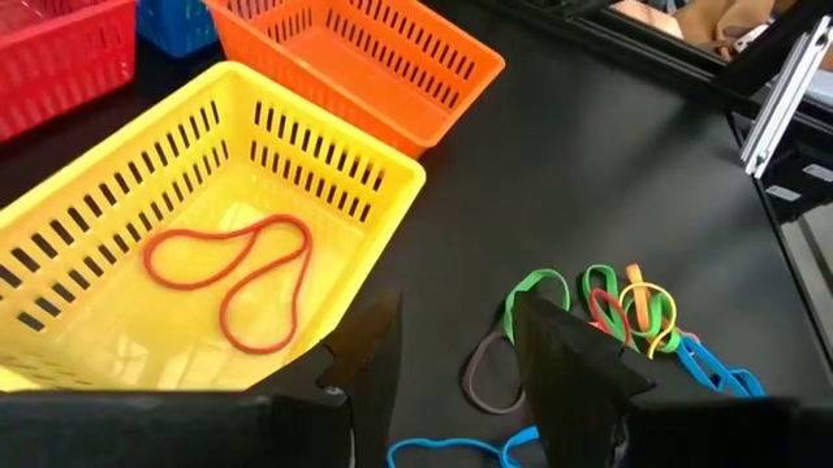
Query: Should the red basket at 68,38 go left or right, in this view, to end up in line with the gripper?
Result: right
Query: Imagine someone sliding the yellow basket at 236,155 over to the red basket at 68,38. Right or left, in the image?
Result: left
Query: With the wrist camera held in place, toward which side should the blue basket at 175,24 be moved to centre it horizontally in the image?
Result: right
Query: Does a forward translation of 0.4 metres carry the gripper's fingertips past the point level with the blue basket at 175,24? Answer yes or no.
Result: Yes.
